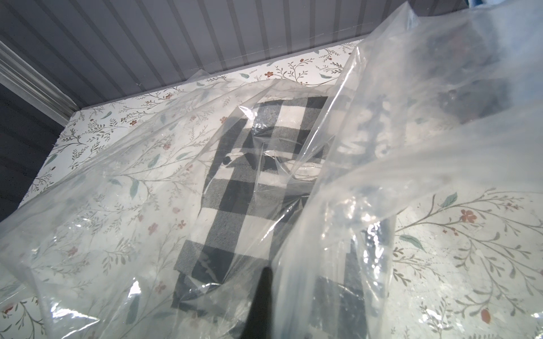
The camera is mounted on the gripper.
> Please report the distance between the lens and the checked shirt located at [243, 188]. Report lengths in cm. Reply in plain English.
The checked shirt located at [243, 188] appears at a camera distance of 25.7 cm.
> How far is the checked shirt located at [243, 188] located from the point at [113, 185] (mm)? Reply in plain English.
Measured point to point, the checked shirt located at [243, 188] and the point at [113, 185] are 254 mm apart.
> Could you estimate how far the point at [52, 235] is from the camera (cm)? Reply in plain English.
In camera coordinates, the point at [52, 235] has a depth of 30.4 cm.
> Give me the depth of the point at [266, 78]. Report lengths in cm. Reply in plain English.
The point at [266, 78] appears at a camera distance of 40.7 cm.
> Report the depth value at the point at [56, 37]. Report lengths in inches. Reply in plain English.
The point at [56, 37] lies at roughly 14.9 in from the camera.
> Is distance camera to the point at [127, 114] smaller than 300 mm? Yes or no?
no
